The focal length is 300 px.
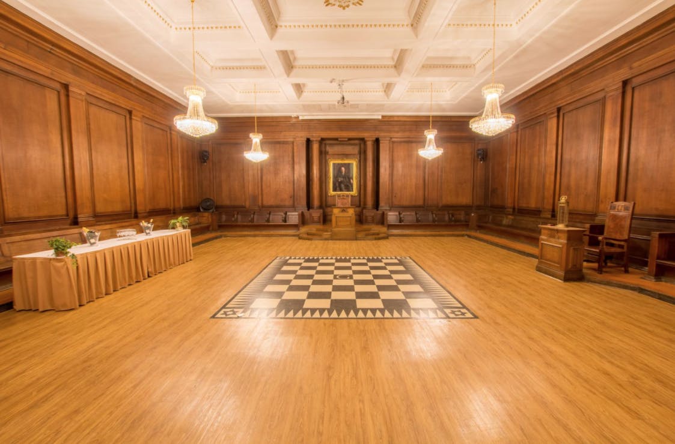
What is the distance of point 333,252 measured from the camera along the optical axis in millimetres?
7426

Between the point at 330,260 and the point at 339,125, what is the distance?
238 inches

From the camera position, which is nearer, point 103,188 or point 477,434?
point 477,434

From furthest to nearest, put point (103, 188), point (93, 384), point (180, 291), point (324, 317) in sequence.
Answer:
1. point (103, 188)
2. point (180, 291)
3. point (324, 317)
4. point (93, 384)

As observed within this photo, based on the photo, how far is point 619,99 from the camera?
17.7ft

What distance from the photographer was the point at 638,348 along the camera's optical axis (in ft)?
8.80

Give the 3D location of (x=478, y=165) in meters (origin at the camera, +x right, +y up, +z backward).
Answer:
(5.07, 2.03, -10.64)

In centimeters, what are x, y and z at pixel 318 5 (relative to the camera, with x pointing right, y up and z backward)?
(-30, 349, -474)

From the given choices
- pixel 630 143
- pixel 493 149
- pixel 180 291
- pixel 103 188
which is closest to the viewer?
pixel 180 291

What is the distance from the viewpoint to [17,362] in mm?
2512

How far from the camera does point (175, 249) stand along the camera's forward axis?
19.3 ft

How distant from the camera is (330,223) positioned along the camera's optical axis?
36.8 feet

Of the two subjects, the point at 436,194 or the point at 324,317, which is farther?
the point at 436,194

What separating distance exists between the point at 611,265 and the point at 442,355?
471cm

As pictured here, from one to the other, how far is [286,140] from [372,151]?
3.17 meters

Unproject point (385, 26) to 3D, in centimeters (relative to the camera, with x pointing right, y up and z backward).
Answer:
(84, 342, -516)

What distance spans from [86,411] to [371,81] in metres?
7.67

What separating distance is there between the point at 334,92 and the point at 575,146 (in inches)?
240

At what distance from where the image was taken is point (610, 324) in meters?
3.18

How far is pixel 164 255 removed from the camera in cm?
554

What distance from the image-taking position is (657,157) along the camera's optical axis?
4.82 meters

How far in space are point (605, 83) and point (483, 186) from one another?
5174 millimetres

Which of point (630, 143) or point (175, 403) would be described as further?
point (630, 143)
